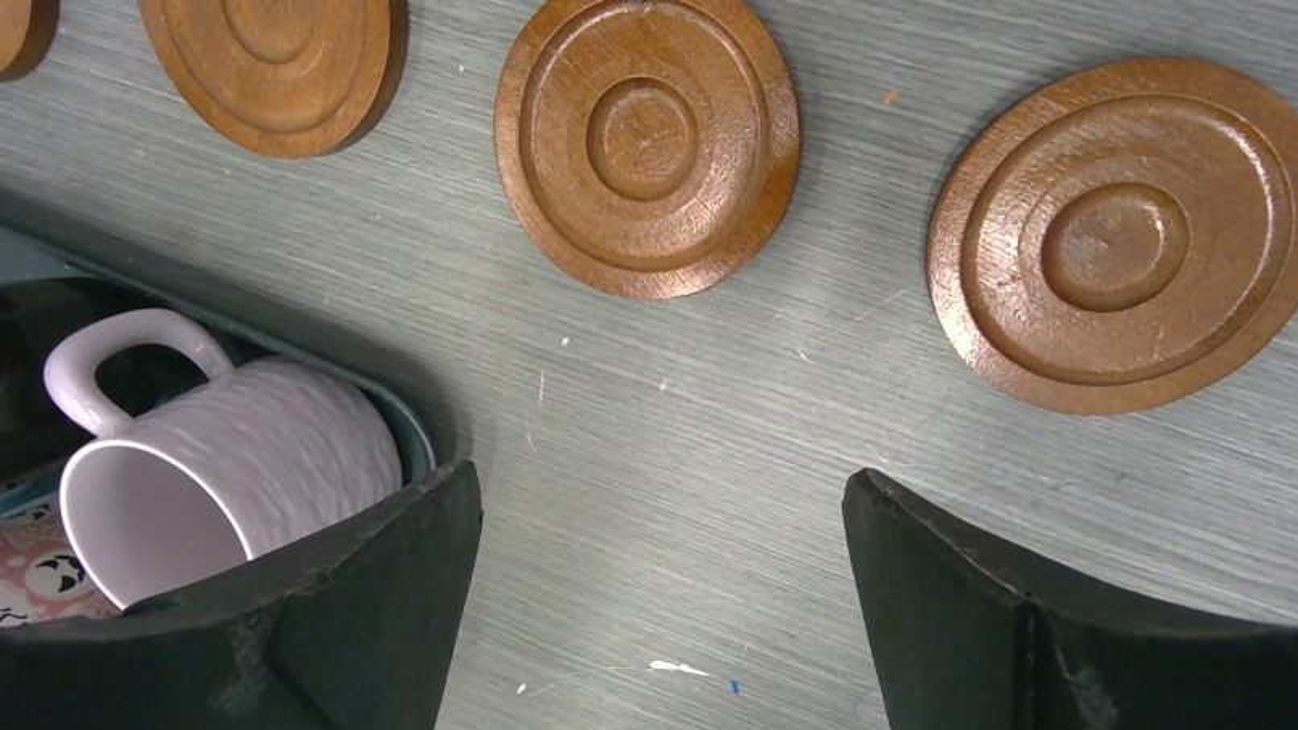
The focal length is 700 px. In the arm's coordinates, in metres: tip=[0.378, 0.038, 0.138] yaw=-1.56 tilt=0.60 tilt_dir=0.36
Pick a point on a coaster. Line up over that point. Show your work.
Coaster: pixel (1136, 210)
Going straight down, the gripper lands at: (741, 341)
Error right in the picture ≈ 0.123 m
Error up in the picture ≈ 0.052 m
Picture right, in the arm's axes = (cos(yaw), sin(yaw)) = (cos(-1.56), sin(-1.56)) = (0.011, -1.000)
Picture up, in the arm's axes = (-sin(yaw), cos(yaw)) = (1.000, 0.011)
Move = error right · picture right + error up · picture up = 0.123 · (0.011, -1.000) + 0.052 · (1.000, 0.011) = (0.053, -0.122) m
Target = tip + move = (0.378, 0.038) + (0.053, -0.122) = (0.431, -0.084) m
Distance to move = √(0.053² + (-0.122)²) = 0.133 m
Lined up before moving (within 0.02 m)? 0.133 ≥ 0.02, so no
